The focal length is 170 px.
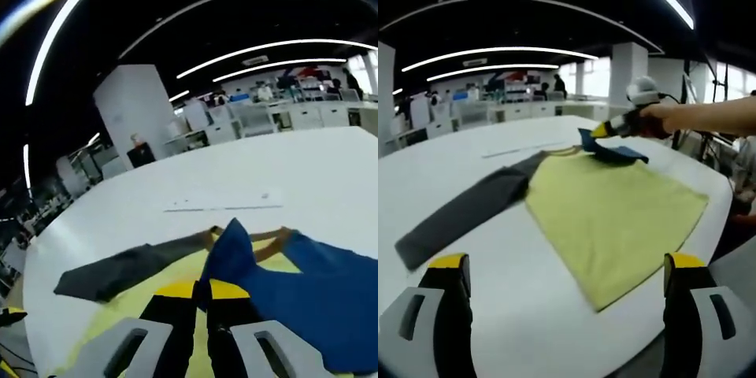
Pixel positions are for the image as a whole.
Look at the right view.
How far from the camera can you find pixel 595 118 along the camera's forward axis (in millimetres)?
2928

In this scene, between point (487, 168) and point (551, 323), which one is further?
point (487, 168)

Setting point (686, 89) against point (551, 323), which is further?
point (686, 89)

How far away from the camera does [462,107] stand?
1715mm

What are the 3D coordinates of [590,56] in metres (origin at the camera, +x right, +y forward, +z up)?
(0.770, 4.186, 4.310)

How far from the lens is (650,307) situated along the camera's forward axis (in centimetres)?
13.3

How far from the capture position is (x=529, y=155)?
1.628 ft

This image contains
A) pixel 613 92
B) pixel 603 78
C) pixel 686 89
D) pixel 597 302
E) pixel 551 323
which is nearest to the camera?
pixel 551 323

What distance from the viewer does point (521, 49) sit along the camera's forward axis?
363.8 cm

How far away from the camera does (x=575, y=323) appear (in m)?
0.127

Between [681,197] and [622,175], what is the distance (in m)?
0.158

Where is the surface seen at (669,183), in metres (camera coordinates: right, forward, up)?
(0.266, 0.374, 0.014)

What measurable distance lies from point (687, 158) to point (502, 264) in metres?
0.739

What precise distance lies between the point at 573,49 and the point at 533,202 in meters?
5.822

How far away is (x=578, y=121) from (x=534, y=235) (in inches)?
35.96

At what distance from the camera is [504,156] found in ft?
1.608

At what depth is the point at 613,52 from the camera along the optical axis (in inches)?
128.15

